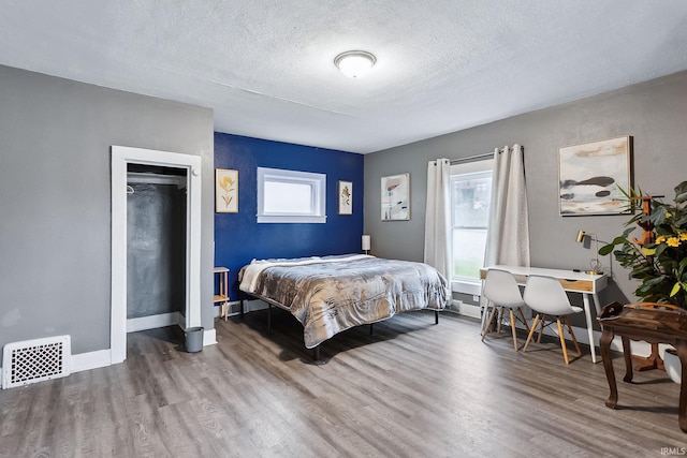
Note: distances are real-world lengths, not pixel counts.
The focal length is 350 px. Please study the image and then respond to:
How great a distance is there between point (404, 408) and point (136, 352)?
263 centimetres

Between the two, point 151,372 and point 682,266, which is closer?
point 682,266

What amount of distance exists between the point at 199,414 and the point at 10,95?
2880mm

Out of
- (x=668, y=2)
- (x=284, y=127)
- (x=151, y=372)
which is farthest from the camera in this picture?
(x=284, y=127)

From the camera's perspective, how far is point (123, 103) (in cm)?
323

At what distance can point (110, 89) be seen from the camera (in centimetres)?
316

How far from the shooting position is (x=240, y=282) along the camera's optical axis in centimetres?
470

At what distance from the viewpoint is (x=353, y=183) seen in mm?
6270

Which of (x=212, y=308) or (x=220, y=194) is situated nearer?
(x=212, y=308)

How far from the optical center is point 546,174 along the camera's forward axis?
3.92 meters

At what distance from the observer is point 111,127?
3164 mm

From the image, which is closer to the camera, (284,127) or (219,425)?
(219,425)

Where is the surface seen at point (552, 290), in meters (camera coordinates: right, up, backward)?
(1.89, -0.55, -3.14)

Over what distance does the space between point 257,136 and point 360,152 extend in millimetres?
1970

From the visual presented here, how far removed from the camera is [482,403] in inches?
95.3

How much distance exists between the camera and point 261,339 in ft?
12.5

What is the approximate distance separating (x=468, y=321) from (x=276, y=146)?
3.71 metres

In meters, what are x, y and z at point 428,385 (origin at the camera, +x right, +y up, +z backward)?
(0.66, -1.22, -2.70)

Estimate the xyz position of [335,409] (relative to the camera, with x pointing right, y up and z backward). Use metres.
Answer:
(-0.05, -1.22, -2.36)

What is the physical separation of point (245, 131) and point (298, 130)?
0.74m

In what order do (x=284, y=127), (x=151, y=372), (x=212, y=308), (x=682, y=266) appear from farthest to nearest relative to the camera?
(x=284, y=127), (x=212, y=308), (x=151, y=372), (x=682, y=266)

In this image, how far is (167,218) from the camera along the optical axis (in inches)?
171

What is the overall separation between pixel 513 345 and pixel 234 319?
3365 mm
